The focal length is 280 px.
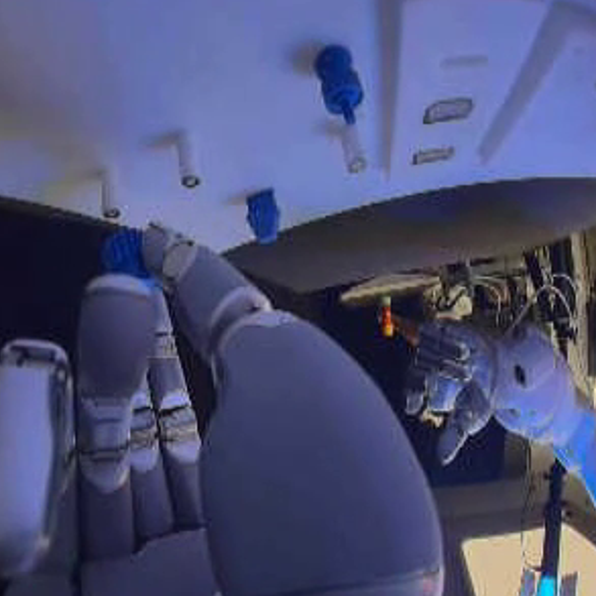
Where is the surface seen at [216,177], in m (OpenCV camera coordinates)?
(-0.042, -0.054, 0.143)

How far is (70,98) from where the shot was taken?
0.06 meters

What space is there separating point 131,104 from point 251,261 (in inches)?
9.66

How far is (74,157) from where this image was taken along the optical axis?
85 mm

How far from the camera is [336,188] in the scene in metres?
0.19

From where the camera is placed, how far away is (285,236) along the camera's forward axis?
266 millimetres

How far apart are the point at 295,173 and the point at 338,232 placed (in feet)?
0.43

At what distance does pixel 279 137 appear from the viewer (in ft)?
0.41

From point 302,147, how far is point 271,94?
40 mm

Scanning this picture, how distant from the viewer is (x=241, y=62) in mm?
81

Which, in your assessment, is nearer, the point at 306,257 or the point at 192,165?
the point at 192,165

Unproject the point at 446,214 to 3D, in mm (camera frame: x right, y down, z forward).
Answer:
(152, -71, 266)

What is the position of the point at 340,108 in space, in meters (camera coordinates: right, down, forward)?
(0.017, -0.052, 0.090)

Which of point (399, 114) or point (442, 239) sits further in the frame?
point (442, 239)

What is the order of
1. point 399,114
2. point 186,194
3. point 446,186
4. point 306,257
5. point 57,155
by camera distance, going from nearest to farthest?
point 57,155
point 399,114
point 186,194
point 446,186
point 306,257

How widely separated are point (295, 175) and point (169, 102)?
8.9 cm

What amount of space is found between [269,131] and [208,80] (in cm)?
4.0

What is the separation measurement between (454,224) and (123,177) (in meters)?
0.32

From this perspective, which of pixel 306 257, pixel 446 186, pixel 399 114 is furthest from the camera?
pixel 306 257

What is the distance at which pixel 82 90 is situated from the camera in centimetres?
6.3

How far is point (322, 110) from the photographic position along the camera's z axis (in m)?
0.12

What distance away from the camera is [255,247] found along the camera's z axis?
0.28 m

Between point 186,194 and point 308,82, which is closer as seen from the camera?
point 308,82
